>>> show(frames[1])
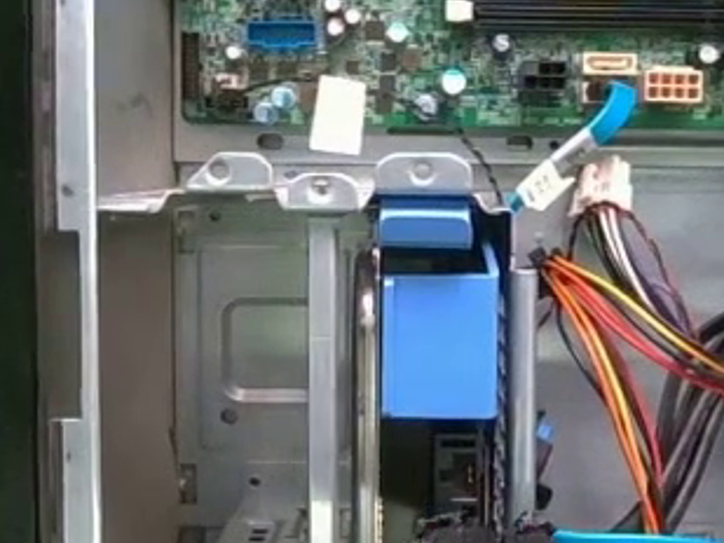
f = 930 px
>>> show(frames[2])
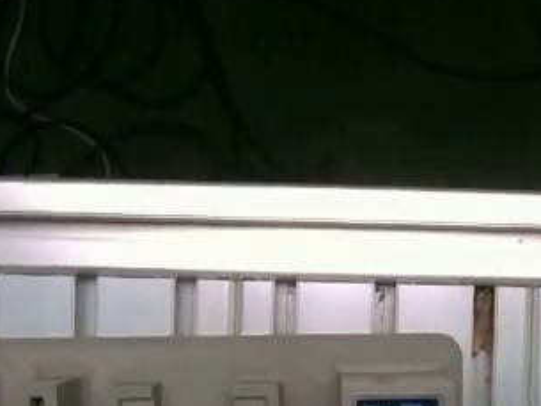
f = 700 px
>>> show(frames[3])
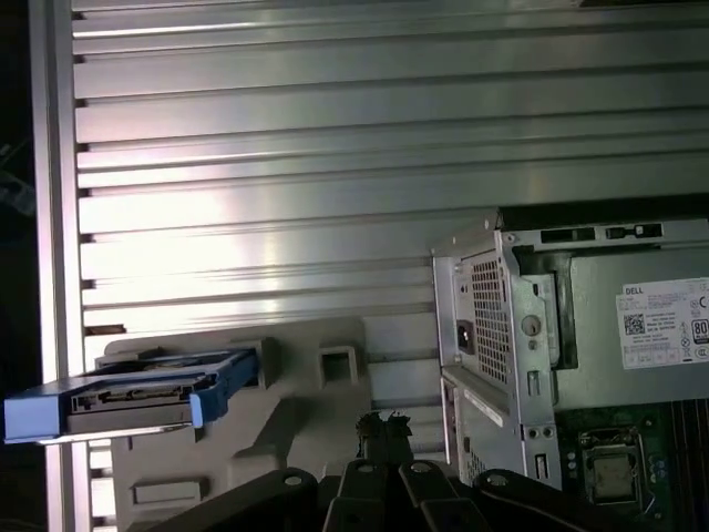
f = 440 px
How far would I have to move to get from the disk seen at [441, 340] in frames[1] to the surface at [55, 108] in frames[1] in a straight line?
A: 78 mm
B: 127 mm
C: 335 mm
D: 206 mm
A
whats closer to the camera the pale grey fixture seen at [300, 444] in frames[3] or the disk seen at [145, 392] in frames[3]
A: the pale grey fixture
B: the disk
B
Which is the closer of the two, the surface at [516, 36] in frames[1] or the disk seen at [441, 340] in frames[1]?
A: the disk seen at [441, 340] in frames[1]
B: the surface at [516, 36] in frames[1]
A
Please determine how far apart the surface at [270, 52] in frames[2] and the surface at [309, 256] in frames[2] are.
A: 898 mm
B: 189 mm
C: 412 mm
A
